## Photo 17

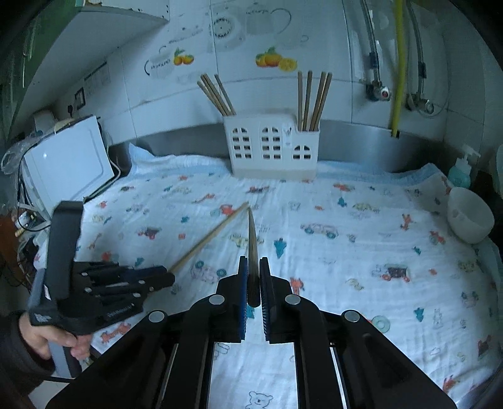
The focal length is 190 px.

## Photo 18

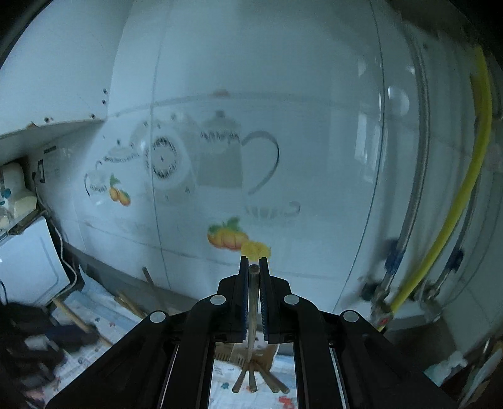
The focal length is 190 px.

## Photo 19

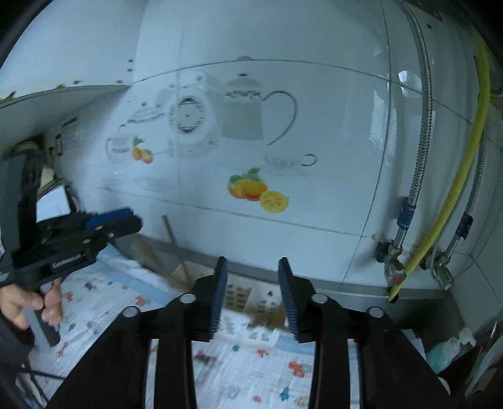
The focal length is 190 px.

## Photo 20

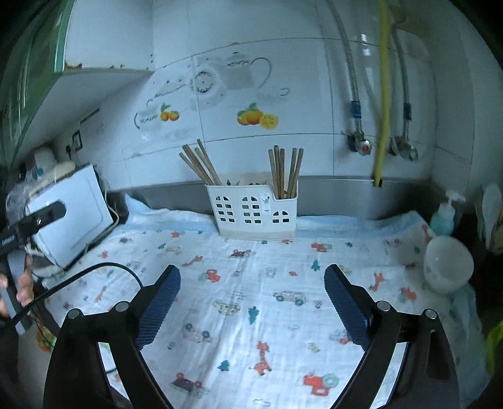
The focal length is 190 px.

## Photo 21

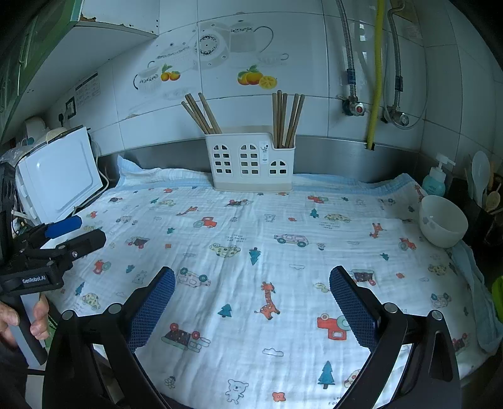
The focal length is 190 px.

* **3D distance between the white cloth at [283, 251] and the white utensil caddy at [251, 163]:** 211 mm
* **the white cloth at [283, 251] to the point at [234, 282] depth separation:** 41 mm
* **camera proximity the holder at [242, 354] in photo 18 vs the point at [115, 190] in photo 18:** The holder at [242, 354] in photo 18
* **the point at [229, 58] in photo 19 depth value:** 217 mm
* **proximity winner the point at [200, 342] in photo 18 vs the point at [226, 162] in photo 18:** The point at [200, 342] in photo 18
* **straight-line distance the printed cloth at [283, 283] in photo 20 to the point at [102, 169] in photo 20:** 765 mm
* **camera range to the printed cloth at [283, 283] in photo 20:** 329 mm
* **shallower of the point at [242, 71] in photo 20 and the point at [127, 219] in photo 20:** The point at [242, 71] in photo 20
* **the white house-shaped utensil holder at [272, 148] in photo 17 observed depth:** 369 mm
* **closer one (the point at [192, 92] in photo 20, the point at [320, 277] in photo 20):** The point at [320, 277] in photo 20
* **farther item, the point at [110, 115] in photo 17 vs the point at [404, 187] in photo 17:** The point at [110, 115] in photo 17
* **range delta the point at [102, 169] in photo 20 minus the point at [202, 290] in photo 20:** 258 mm
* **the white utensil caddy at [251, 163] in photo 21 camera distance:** 409 mm
